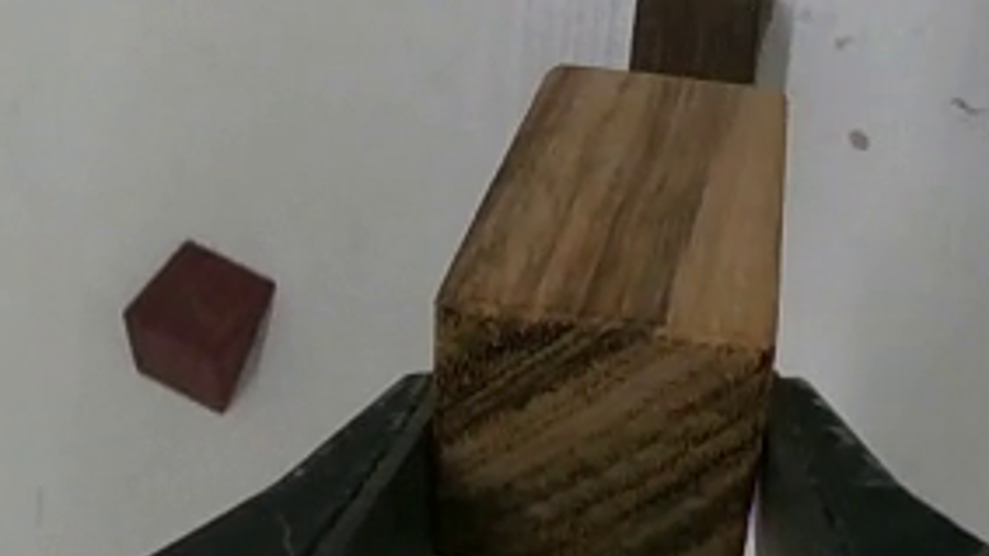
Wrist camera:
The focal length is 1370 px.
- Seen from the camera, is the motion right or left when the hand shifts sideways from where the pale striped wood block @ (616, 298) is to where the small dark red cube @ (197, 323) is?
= left
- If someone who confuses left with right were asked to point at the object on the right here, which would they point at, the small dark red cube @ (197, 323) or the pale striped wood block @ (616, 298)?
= the small dark red cube
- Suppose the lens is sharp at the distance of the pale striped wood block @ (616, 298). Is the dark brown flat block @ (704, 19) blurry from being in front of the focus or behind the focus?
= behind the focus
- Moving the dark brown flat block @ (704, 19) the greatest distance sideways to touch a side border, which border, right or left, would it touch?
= left
